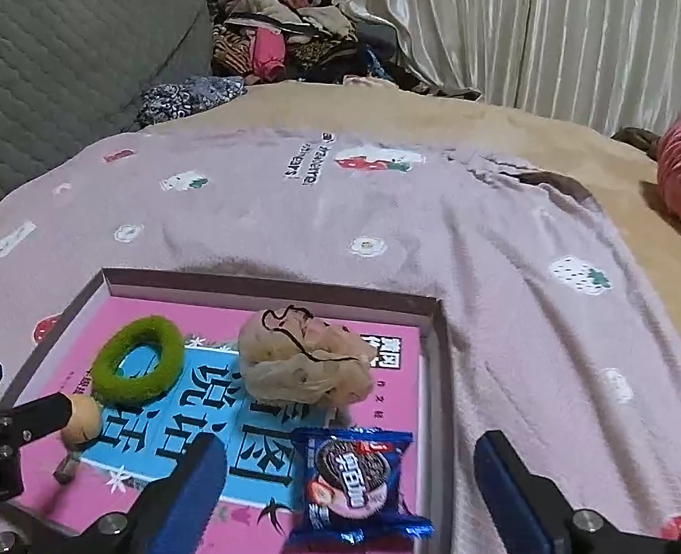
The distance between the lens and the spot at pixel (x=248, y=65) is 144 centimetres.
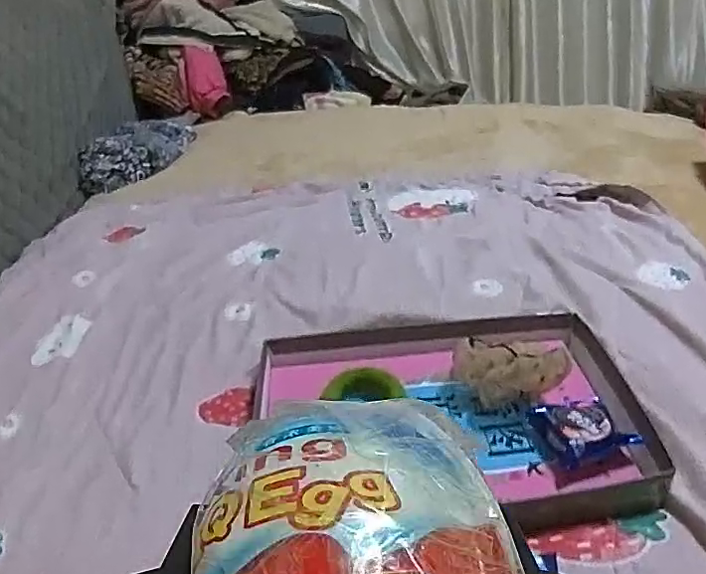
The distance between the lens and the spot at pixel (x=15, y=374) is 57 centimetres.
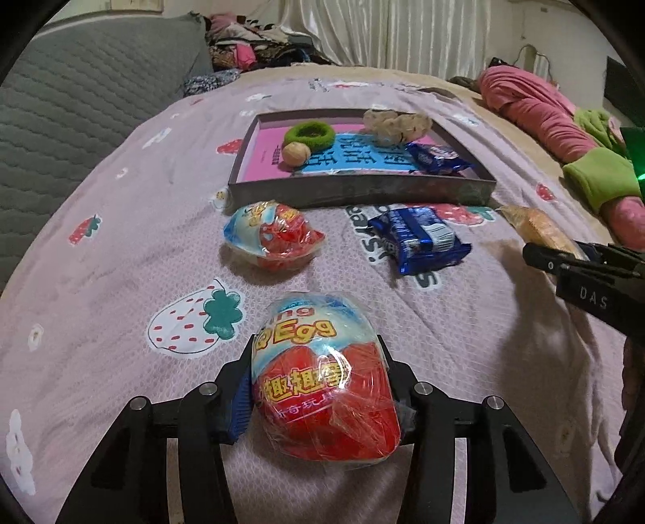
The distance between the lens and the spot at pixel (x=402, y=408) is 7 centimetres.
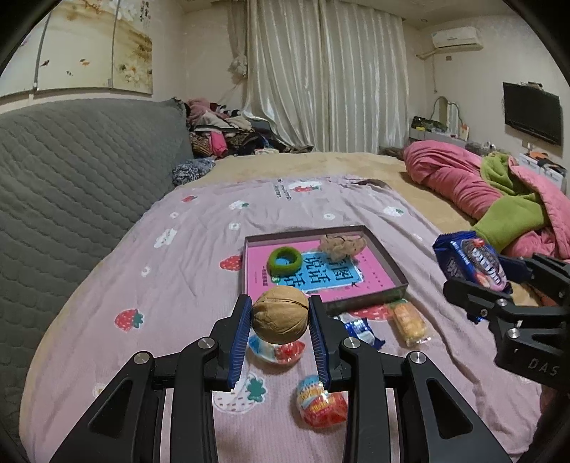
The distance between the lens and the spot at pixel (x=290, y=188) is 84 centimetres.
